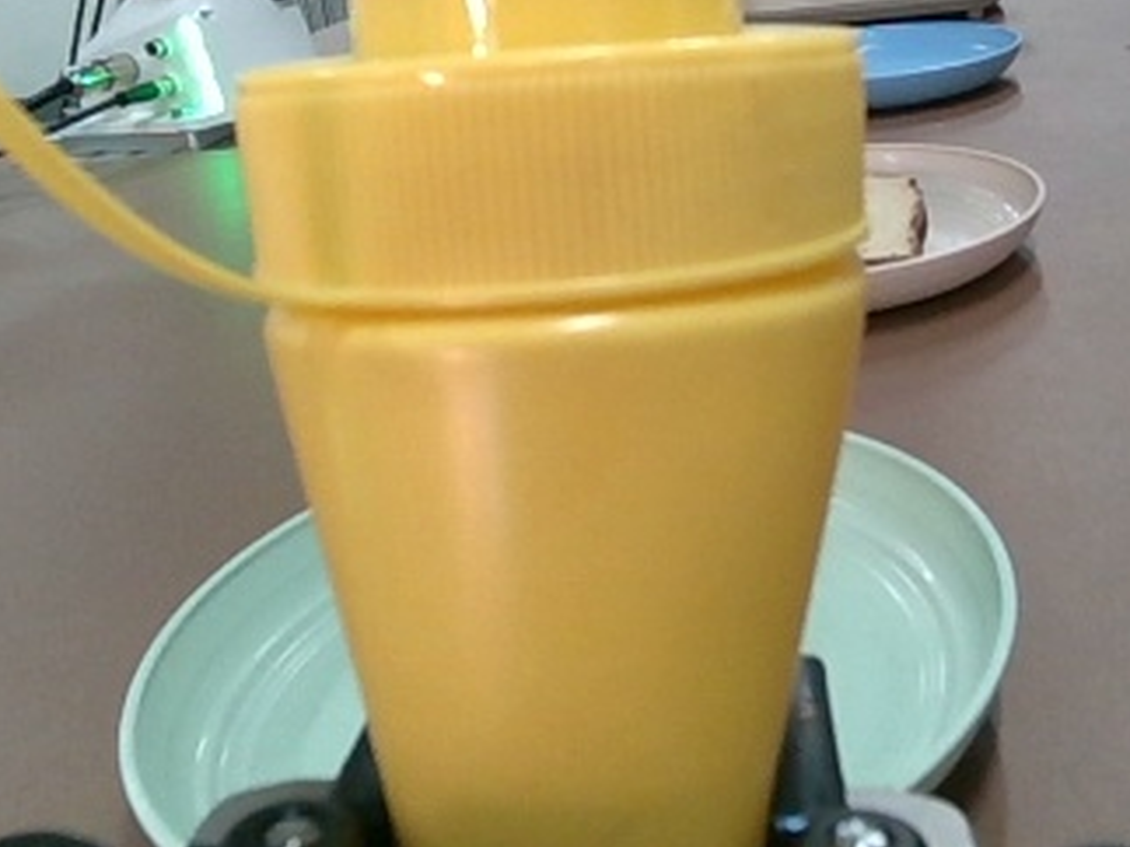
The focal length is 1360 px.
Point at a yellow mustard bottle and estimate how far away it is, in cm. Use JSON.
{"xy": [565, 208], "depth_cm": 8.3}
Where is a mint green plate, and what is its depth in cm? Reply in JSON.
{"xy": [246, 698], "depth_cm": 31.4}
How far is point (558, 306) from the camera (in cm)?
8.4
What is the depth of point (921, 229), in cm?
58.0
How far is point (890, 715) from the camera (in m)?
0.285
